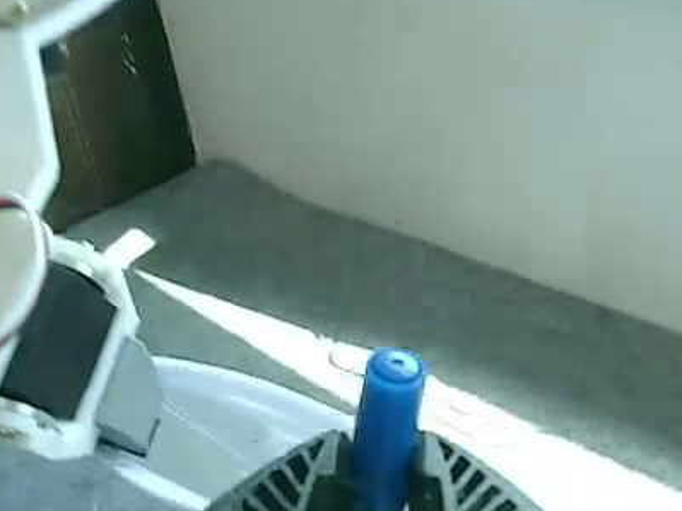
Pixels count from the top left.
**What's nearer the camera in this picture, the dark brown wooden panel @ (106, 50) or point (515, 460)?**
point (515, 460)

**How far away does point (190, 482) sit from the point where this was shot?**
234 millimetres

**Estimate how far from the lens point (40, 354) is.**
179 millimetres

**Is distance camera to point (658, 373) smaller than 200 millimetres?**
nope

